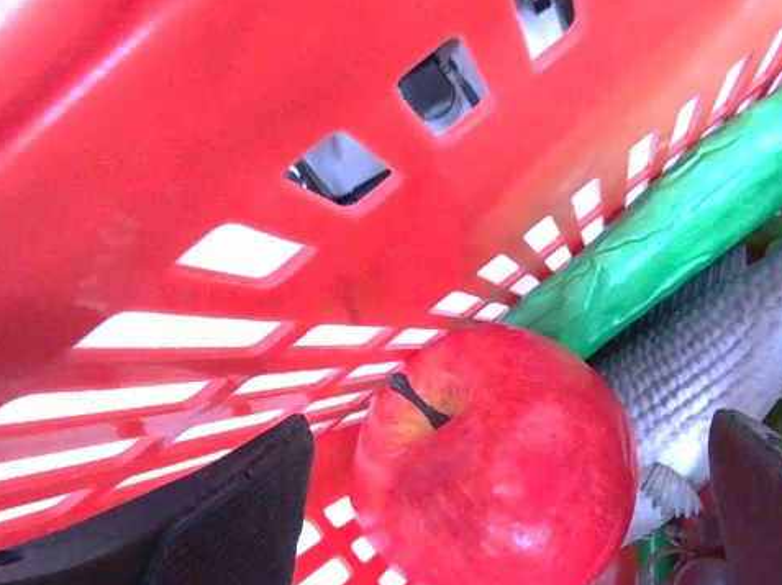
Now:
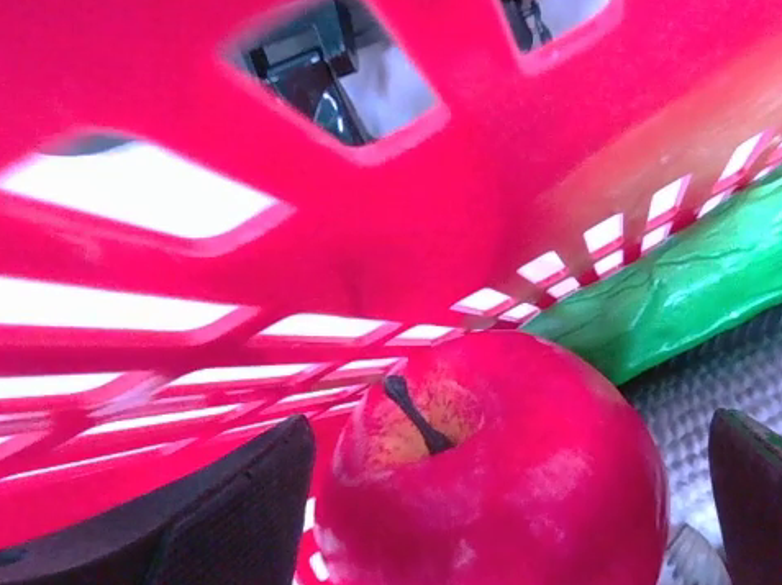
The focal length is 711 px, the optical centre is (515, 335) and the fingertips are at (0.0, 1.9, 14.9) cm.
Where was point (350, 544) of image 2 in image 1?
[380, 515]
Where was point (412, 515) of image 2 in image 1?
[424, 483]
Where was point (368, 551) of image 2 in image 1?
[394, 519]
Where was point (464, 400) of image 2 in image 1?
[456, 386]
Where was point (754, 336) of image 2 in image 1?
[689, 298]
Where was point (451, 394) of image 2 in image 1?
[444, 382]
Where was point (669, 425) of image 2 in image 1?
[631, 384]
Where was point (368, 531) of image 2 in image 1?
[393, 503]
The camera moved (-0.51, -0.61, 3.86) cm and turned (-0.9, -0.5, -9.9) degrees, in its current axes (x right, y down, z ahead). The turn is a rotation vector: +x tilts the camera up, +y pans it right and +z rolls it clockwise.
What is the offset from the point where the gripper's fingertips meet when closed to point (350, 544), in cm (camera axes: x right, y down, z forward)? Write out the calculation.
Same point in image 1: (380, 515)
Lens distortion: small
Corrected for the turn = (380, 515) rotated by (0.9, 0.5, 9.9) degrees = (359, 478)
Disparity in y = 478 - 544 = -66 px
Pixels from centre = 478 - 335 = 143 px
Depth = (focal length * move down - pixels from centre * move ahead) / disparity = (711 * (-0.61) - 143 * 3.86) / (-66) = (-433.71 - 551.98) / (-66) = -985.69 / (-66) = 14.9 cm
Right of the camera = (x - centre x) * depth / focal length = (350 - 515) * 14.9 / 711 = -3.5 cm
Down from the camera = (y - centre y) * depth / focal length = (544 - 335) * 14.9 / 711 = 4.4 cm
Offset = (right, down, depth) - fingertips = (-3.5, 4.4, 14.9) - (0.0, 1.9, 14.9) = (-3.5, 2.5, 0.0) cm
If I closed now, would that point be between the fingertips? maybe
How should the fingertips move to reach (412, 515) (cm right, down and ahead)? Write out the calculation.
Same point in image 1: (424, 483)
Lens distortion: small
Corrected for the turn = (424, 483) rotated by (0.9, 0.5, 9.9) degrees = (408, 454)
Disparity in y = 454 - 515 = -61 px
Pixels from centre = 454 - 335 = 119 px
Depth = (focal length * move down - pixels from centre * move ahead) / disparity = (711 * (-0.61) - 119 * 3.86) / (-61) = (-433.71 - 459.34) / (-61) = -893.05 / (-61) = 14.6 cm
Right of the camera = (x - centre x) * depth / focal length = (412 - 515) * 14.6 / 711 = -2.1 cm
Down from the camera = (y - centre y) * depth / focal length = (515 - 335) * 14.6 / 711 = 3.7 cm
Offset = (right, down, depth) - fingertips = (-2.1, 3.7, 14.6) - (0.0, 1.9, 14.9) = (-2.1, 1.8, -0.3) cm
If I closed now, would that point be between the fingertips? maybe
